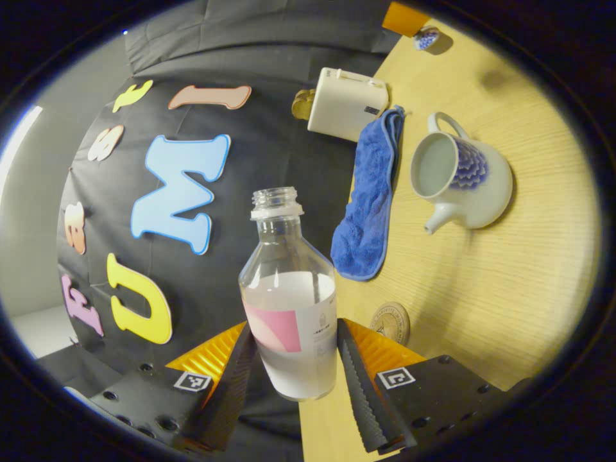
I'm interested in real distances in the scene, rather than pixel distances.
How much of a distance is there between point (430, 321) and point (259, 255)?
0.744 ft

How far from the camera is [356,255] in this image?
413mm

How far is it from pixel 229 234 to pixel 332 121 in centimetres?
49.6

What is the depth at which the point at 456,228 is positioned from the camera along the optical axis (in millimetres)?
200

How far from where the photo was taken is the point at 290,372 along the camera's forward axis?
107mm

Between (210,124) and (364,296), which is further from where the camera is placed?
(210,124)

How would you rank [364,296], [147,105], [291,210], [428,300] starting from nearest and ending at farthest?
[291,210], [428,300], [364,296], [147,105]

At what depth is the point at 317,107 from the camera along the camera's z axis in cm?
49.2

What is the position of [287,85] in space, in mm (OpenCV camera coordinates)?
(-61, -651, 610)

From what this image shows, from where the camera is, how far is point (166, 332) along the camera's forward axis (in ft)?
1.653

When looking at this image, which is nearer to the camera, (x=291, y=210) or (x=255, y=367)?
(x=291, y=210)

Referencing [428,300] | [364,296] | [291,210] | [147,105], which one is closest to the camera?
[291,210]

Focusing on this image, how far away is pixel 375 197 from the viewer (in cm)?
41.3

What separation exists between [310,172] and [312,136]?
155 millimetres

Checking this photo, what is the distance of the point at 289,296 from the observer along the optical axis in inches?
3.94

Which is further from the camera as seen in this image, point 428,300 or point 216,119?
point 216,119

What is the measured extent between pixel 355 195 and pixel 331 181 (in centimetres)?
15.7

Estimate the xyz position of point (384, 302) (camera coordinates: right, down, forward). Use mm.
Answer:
(134, 137, 316)

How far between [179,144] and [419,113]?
697mm

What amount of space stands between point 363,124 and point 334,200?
293 millimetres

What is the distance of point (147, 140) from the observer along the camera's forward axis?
518 mm

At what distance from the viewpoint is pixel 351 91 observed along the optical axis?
1.385 ft

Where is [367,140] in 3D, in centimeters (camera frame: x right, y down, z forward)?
(15.2, -25.1, 44.5)
